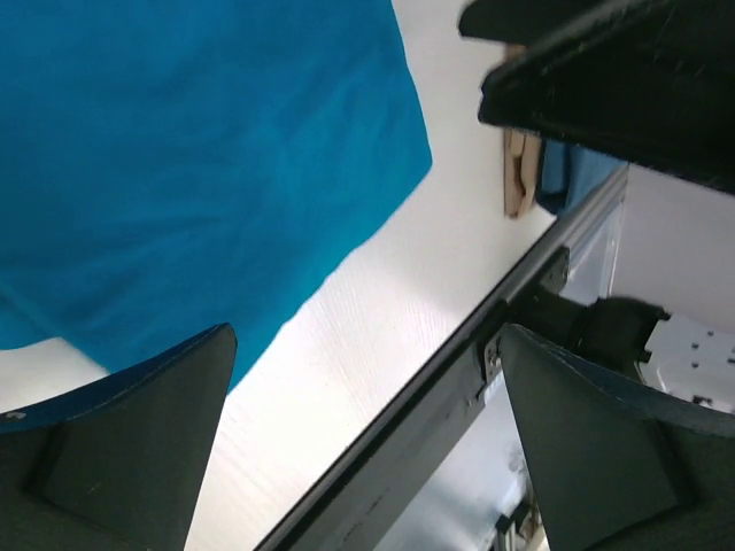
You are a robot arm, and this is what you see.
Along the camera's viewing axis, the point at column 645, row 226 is 687 mm out.
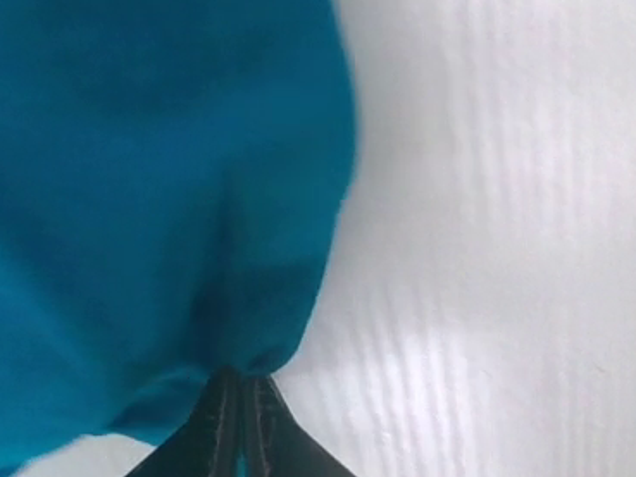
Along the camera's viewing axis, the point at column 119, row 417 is 145 mm out.
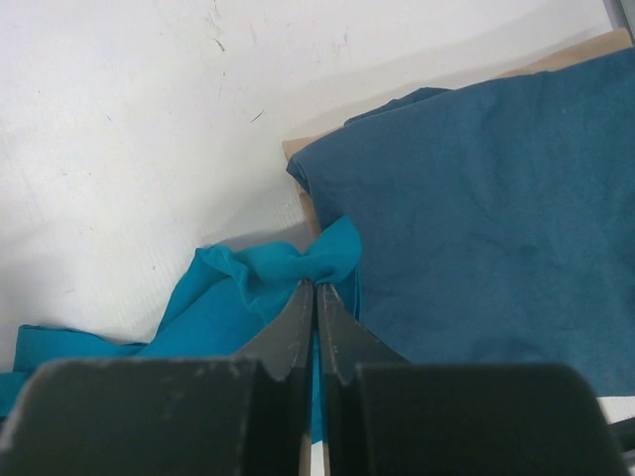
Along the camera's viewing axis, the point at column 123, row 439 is 30 mm out.
